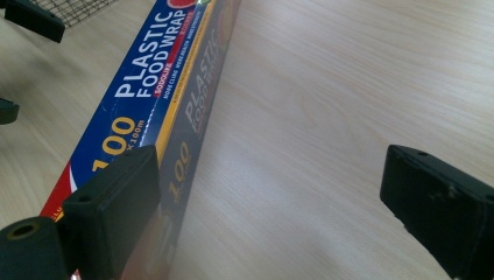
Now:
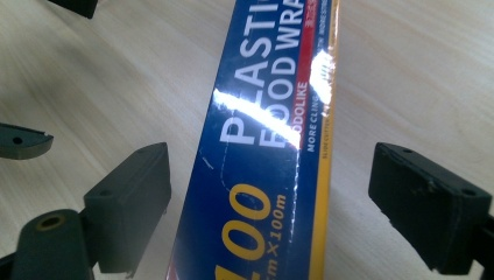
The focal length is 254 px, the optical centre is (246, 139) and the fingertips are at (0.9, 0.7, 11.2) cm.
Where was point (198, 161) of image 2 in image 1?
[99, 108]
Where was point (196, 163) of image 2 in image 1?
[97, 110]
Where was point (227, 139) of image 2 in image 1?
[119, 95]
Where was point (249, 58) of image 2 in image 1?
[143, 53]
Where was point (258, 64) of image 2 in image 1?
[147, 55]
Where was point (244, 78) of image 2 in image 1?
[137, 63]
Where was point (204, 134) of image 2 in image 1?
[106, 94]
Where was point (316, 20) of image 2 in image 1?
[186, 31]
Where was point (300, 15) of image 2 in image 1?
[178, 29]
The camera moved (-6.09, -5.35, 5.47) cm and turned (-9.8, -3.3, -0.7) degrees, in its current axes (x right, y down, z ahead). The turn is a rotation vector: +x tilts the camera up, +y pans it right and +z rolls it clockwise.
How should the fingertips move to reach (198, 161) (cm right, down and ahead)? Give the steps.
Match in image 1: (99, 108)
Lens distortion: small
Without the rotation = (99, 108) rotated by (9.8, 3.3, 0.7) degrees = (114, 62)
Parallax in y = 62 - 161 = -99 px
Pixels from centre = 62 - 139 = -77 px
Depth = (focal length * move down - pixels from centre * move ahead) / parallax = (254 * (-5.35) - (-77) * 5.47) / (-99) = (-1358.9 - (-421.19)) / (-99) = -937.71 / (-99) = 9.5 cm
Right of the camera = (x - centre x) * depth / focal length = (198 - 246) * 9.5 / 254 = -1.8 cm
Down from the camera = (y - centre y) * depth / focal length = (161 - 139) * 9.5 / 254 = 0.8 cm
From the fingertips = (right, down, depth) - fingertips = (-1.8, 0.8, 9.5) - (0.9, 0.7, 11.2) = (-2.7, 0.1, -1.7) cm
Between the fingers? maybe
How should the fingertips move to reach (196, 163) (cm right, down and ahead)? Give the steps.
Match in image 1: (97, 110)
Lens distortion: small
Without the rotation = (97, 110) rotated by (9.8, 3.3, 0.7) degrees = (112, 65)
Parallax in y = 65 - 163 = -98 px
Pixels from centre = 65 - 139 = -74 px
Depth = (focal length * move down - pixels from centre * move ahead) / parallax = (254 * (-5.35) - (-74) * 5.47) / (-98) = (-1358.9 - (-404.78)) / (-98) = -954.12 / (-98) = 9.7 cm
Right of the camera = (x - centre x) * depth / focal length = (196 - 246) * 9.7 / 254 = -1.9 cm
Down from the camera = (y - centre y) * depth / focal length = (163 - 139) * 9.7 / 254 = 0.9 cm
From the fingertips = (right, down, depth) - fingertips = (-1.9, 0.9, 9.7) - (0.9, 0.7, 11.2) = (-2.8, 0.2, -1.5) cm
Between the fingers? maybe
